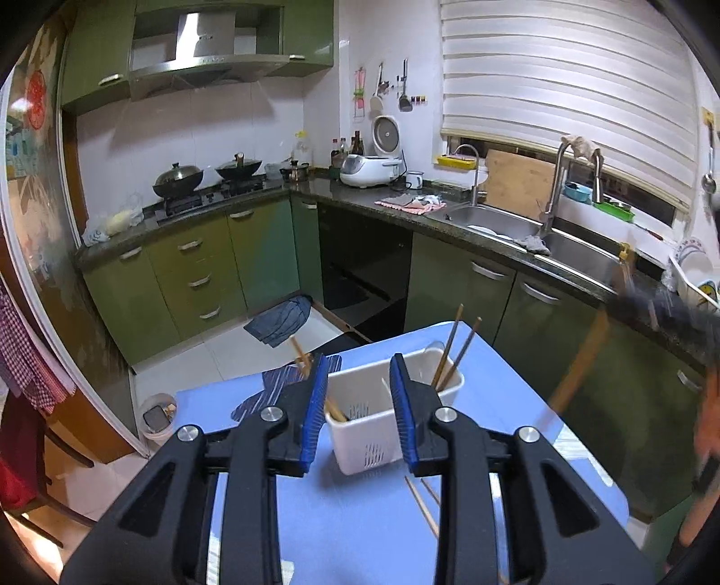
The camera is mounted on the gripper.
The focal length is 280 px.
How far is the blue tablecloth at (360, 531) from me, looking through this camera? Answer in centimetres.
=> 24.8 cm
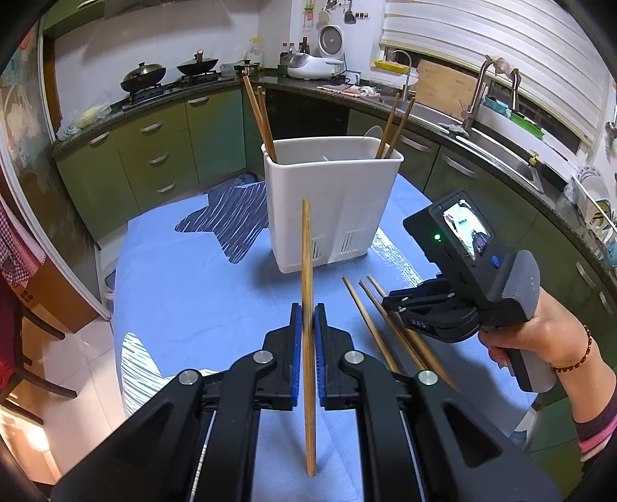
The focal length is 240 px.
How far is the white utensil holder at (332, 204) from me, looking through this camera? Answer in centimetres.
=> 24.2 cm
